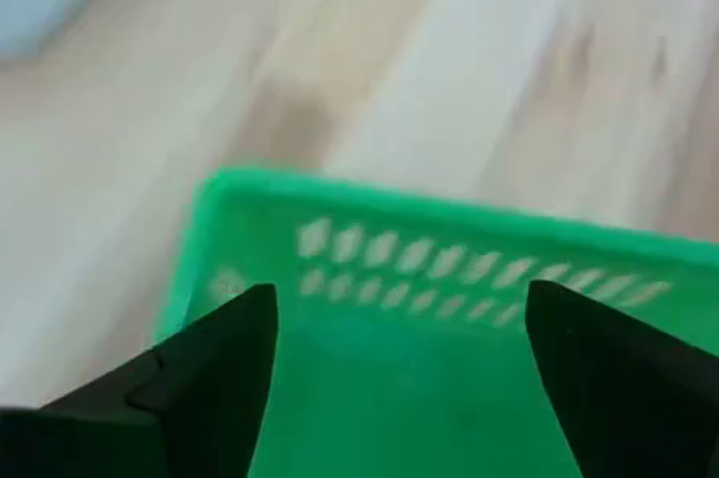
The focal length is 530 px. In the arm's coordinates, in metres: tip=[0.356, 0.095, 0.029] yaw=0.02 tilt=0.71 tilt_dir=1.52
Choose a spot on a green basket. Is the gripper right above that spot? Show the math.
Green basket: pixel (409, 417)
Spot straight below the gripper: (382, 329)
Offset right in the image ≈ 0.008 m
Offset up in the image ≈ -0.023 m
Image right, in the arm's axes = (cos(yaw), sin(yaw)) = (cos(0.02), sin(0.02)) = (1.000, 0.020)
Image up, in the arm's axes = (-sin(yaw), cos(yaw)) = (-0.020, 1.000)
Move = offset right × image right + offset up × image up = 0.008 × (1.000, 0.020) + (-0.023) × (-0.020, 1.000) = (0.008, -0.023) m
New position = tip + move = (0.356, 0.095) + (0.008, -0.023) = (0.364, 0.072) m
Length of the move = √(0.008² + (-0.023)²) = 0.024 m
Lined up (within 0.02 m)? 0.024 ≥ 0.02, so no
